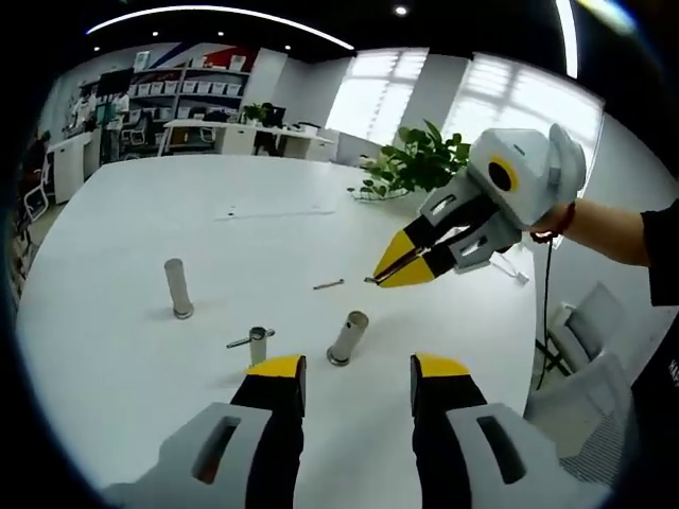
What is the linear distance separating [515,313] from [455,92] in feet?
9.019

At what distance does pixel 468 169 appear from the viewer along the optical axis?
0.543 ft

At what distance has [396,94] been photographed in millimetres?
2680

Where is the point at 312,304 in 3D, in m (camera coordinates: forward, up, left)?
(0.275, -0.059, 0.051)

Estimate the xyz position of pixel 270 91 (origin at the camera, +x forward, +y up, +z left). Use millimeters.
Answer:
(3758, 3709, 1861)

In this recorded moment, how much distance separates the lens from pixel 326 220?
502mm

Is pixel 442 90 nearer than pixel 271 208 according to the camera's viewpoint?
No

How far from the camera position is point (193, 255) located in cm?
26.3

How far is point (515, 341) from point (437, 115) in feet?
9.100

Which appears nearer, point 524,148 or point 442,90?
point 524,148

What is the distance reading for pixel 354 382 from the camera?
201mm

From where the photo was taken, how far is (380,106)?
2922mm

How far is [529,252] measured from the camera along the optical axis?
1344 mm

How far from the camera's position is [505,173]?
0.114m

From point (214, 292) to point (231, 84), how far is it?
5.276 meters

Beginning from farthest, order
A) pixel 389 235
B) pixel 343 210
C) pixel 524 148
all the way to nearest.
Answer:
pixel 343 210, pixel 389 235, pixel 524 148

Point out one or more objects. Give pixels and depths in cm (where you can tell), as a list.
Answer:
- loose cotter pin (328, 284): 31.6 cm
- thin metal cotter pin (238, 341)

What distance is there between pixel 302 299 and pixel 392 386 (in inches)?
5.91
